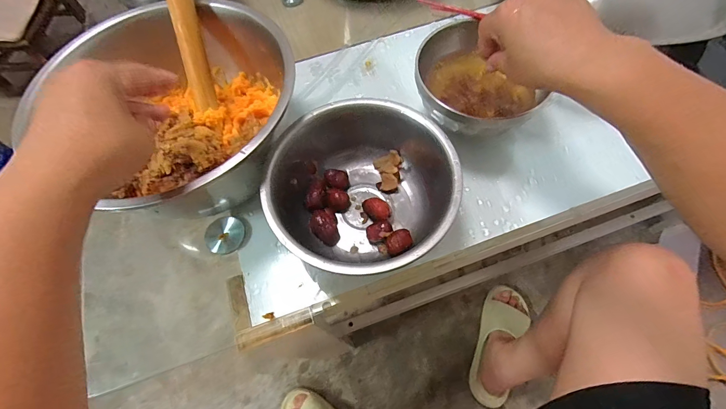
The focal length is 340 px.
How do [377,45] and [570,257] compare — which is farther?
[570,257]

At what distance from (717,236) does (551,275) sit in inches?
27.76

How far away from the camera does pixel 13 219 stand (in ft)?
0.53

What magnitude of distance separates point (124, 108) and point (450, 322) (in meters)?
0.77

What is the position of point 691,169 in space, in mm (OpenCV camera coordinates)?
(229, -24, 234)

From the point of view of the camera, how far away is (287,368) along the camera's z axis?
2.615ft

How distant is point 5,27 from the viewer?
3.363ft

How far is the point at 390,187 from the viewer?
0.38 m

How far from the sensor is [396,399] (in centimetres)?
76.7

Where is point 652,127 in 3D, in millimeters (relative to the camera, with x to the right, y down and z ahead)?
(204, -55, 237)

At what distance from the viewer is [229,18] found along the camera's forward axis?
1.265ft

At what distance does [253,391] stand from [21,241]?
75.1 centimetres

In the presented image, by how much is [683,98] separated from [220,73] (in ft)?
1.59

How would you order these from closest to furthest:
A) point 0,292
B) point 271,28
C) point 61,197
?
point 0,292 < point 61,197 < point 271,28

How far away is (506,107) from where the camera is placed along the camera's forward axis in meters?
0.39

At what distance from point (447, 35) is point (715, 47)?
385mm

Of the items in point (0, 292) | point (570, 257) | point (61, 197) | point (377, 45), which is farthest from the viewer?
point (570, 257)

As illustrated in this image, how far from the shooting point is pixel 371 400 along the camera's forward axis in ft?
2.51

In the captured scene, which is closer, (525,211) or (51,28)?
(525,211)

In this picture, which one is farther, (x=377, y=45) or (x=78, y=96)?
(x=377, y=45)

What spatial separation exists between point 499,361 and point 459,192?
1.736 ft

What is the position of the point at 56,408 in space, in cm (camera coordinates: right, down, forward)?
(-15.3, 10.2, 16.8)

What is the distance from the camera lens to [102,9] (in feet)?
4.18
